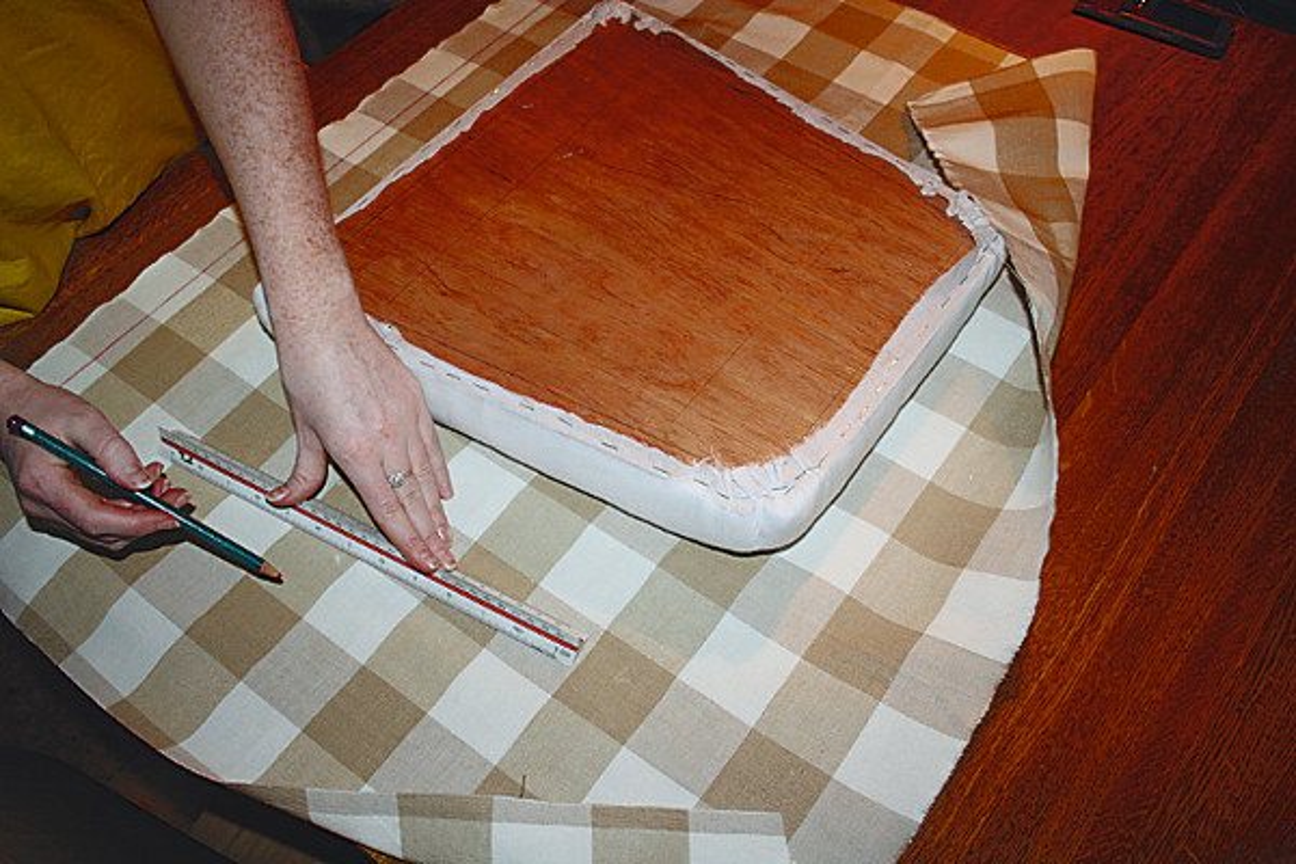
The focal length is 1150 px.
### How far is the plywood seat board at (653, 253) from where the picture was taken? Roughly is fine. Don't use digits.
Seventy-seven centimetres

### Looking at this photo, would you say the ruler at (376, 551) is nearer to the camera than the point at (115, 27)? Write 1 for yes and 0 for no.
1

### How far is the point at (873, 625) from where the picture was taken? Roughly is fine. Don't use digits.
Seventy-two centimetres

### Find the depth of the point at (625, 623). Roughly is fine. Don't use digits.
Seventy-two centimetres

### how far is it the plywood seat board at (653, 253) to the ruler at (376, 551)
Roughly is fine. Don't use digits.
Twenty-seven centimetres

